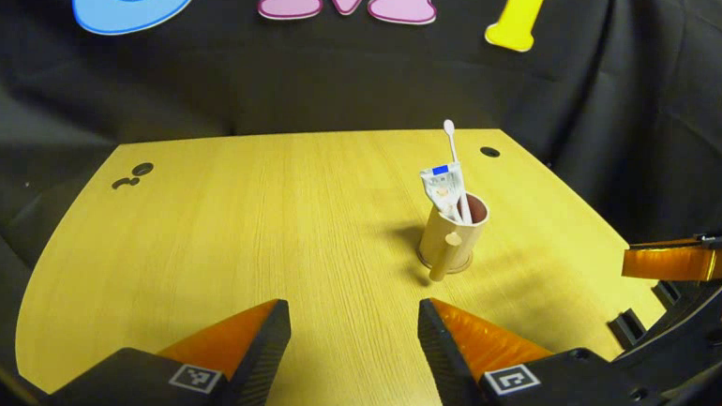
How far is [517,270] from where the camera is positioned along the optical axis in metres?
0.401

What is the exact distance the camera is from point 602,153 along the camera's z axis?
720 mm

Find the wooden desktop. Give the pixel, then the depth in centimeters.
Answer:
(245, 242), 41.8 centimeters

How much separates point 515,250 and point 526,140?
0.515 m

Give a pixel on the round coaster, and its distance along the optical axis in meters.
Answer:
(444, 264), 0.341 meters

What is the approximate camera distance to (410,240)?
44.9 cm

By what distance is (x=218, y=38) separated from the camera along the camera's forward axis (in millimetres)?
420

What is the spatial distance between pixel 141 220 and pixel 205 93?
310 millimetres

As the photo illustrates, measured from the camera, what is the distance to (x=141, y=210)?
0.439 meters

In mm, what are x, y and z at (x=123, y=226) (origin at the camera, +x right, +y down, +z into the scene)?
(-412, 60, 403)

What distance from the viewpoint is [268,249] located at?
41.2cm

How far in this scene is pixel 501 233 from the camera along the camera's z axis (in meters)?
0.461

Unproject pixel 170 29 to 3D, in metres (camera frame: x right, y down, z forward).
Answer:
(-0.344, -0.340, 0.367)

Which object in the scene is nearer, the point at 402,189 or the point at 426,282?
the point at 426,282

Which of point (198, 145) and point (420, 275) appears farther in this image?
point (198, 145)

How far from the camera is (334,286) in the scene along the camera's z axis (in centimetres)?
37.1

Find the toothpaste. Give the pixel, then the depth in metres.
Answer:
(441, 183), 0.328 metres

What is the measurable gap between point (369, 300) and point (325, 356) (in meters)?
0.098

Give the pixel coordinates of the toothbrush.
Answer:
[452, 147]

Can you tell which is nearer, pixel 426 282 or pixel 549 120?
pixel 426 282

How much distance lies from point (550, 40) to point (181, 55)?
85.4cm
